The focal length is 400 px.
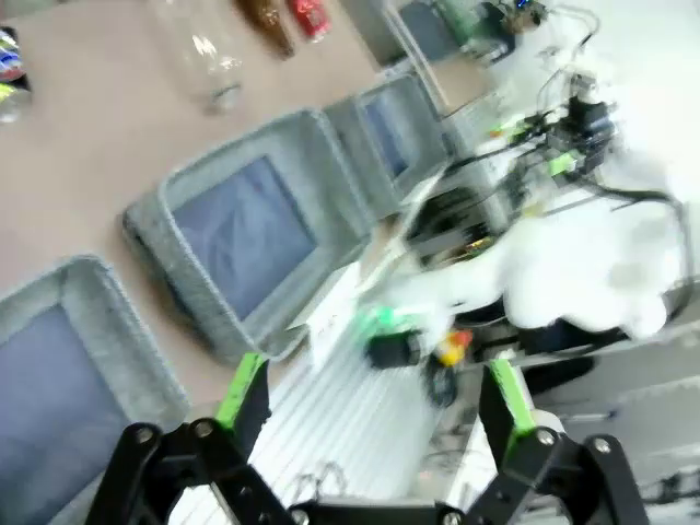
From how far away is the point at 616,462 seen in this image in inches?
2.91

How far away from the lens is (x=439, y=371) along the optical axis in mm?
1008

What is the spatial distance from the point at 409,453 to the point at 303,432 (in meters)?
0.350

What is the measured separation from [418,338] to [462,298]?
0.428ft

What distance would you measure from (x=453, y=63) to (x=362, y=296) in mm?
1570

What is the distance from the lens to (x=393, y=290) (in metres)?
0.938

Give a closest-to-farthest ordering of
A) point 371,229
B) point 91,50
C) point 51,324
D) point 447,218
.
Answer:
1. point 51,324
2. point 91,50
3. point 371,229
4. point 447,218

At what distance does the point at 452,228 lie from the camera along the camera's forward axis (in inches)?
91.15

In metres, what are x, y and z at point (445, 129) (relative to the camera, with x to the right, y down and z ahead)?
(0.439, -0.637, 1.707)

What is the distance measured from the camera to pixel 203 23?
1.699 ft

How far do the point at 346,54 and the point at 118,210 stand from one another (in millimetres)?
632

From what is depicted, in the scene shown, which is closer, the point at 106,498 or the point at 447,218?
the point at 106,498

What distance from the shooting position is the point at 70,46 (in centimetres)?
35.1

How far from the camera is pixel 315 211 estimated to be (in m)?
0.593

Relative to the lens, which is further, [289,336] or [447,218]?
[447,218]

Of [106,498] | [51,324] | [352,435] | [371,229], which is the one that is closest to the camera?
[106,498]

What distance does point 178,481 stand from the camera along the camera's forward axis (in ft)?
0.298

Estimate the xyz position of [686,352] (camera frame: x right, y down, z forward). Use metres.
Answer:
(2.593, 0.649, 2.207)

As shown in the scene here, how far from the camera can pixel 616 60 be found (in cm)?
233.4

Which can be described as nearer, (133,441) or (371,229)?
(133,441)

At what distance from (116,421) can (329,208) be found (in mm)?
412

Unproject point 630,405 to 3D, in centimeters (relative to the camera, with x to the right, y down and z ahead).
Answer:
(213.5, 104.0, 235.3)

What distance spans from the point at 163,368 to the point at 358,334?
559 millimetres
